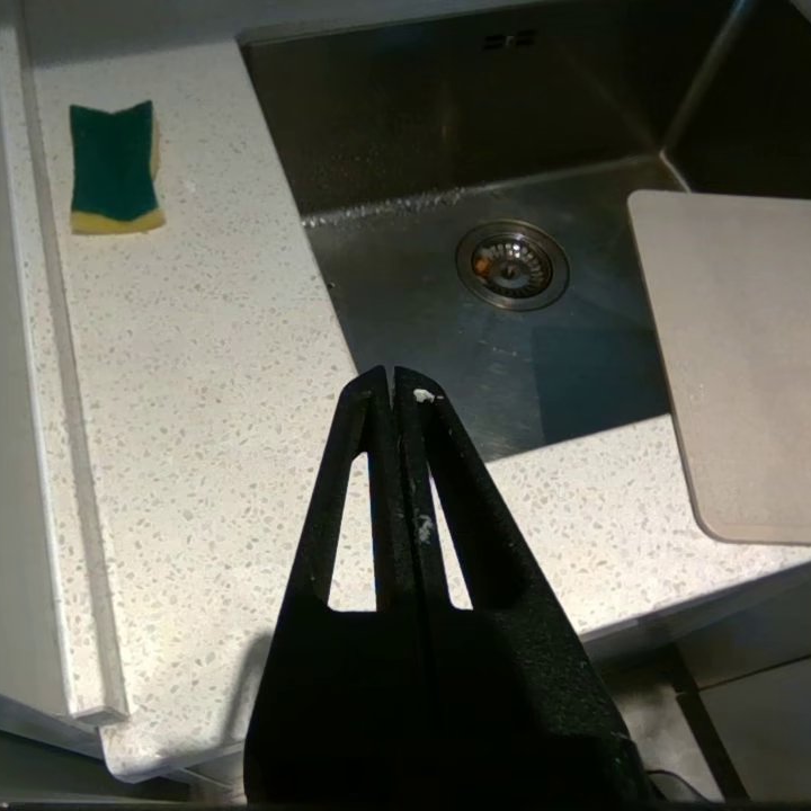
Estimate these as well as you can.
**If the image were mistakenly rotated 180 degrees, which side of centre would the sponge land on, left or right?**
right

**A card covers exactly one half of the image, right or left. Which half must it be if the sponge is hidden?**
left

